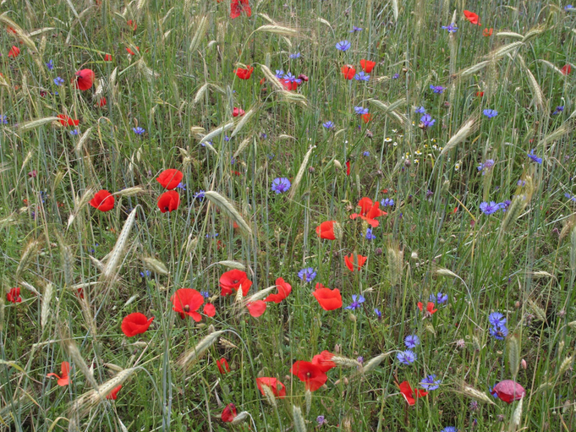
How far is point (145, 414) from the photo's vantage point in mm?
1527

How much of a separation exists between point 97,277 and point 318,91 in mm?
1565

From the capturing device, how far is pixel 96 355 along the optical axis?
1.39m

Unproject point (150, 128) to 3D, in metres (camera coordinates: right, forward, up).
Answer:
(-0.67, 2.52, 0.43)

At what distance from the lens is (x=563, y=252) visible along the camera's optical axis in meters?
2.20

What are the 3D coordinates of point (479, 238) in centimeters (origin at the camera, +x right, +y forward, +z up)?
(71, 194, -8)

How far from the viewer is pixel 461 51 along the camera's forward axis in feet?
10.6

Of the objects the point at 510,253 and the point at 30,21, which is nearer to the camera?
the point at 510,253

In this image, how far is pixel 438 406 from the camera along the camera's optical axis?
5.73 ft

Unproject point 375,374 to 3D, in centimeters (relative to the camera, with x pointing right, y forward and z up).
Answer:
(30, 179, -54)

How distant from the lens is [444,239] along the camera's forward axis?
2353 mm

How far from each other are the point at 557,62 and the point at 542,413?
8.95ft

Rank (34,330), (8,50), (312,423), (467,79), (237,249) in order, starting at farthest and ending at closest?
(8,50) → (467,79) → (237,249) → (34,330) → (312,423)

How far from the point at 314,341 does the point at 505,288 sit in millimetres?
1058

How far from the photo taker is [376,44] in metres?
3.73

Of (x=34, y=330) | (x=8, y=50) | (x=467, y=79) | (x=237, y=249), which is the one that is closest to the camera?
(x=34, y=330)

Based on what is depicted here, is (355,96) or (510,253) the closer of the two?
(510,253)

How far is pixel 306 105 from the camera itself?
1.93 m

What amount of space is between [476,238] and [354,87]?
3.94ft

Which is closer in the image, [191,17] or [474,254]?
[474,254]

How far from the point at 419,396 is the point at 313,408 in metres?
0.32

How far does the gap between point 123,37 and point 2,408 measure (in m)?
2.07

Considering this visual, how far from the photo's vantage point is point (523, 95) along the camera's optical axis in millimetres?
3079
